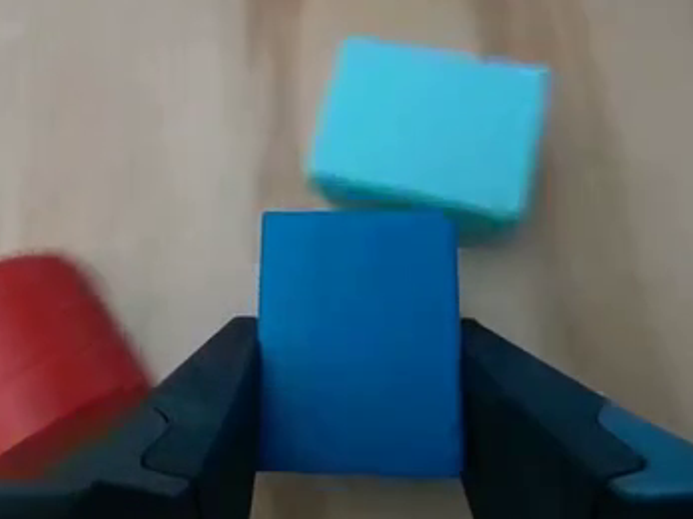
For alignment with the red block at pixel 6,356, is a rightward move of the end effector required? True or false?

false

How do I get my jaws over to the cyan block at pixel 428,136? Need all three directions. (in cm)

right: 1.3 cm; up: 3.6 cm; forward: 1.1 cm

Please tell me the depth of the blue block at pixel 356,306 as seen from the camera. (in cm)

9.4 cm

